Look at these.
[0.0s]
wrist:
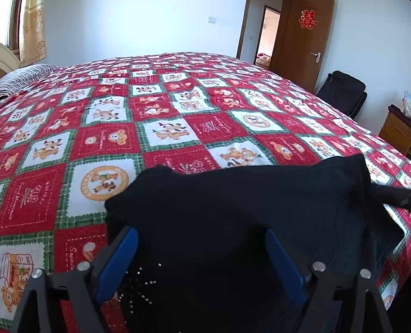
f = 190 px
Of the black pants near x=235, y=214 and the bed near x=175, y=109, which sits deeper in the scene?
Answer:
Probably the bed.
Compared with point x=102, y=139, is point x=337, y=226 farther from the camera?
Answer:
No.
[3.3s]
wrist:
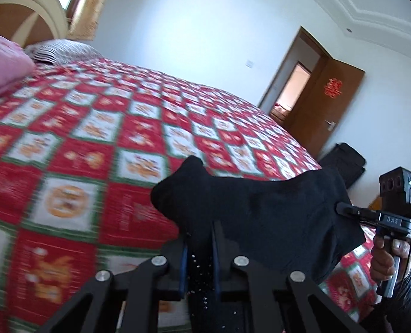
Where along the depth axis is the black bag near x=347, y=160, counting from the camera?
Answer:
The black bag near x=347, y=160 sits about 191.0 cm away.
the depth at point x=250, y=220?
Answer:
Estimated at 14.8 cm.
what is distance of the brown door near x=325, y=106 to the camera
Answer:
228.5 cm or so.
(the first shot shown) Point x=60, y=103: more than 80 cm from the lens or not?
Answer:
No.
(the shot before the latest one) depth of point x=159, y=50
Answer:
Depth: 187.7 cm.
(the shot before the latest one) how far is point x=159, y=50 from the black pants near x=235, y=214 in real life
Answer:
Straight line: 235.8 cm.
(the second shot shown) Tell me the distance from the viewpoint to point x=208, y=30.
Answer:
Estimated at 182.3 cm.
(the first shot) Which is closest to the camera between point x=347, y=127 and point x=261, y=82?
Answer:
Point x=347, y=127 is nearer.
